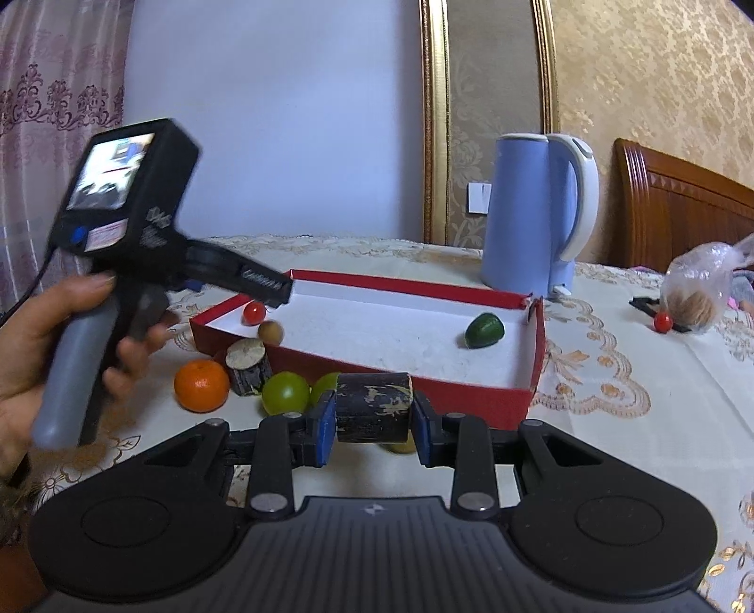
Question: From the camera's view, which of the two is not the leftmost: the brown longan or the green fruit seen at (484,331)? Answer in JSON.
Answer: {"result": "the green fruit"}

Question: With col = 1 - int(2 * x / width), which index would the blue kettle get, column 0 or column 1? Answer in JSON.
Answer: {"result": "column 0"}

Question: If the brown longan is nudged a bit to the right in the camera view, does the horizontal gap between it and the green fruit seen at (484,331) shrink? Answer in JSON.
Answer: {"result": "yes"}

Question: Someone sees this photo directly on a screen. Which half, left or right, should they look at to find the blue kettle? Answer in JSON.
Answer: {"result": "right"}

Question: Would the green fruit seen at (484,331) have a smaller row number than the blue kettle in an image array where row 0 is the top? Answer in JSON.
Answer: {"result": "no"}

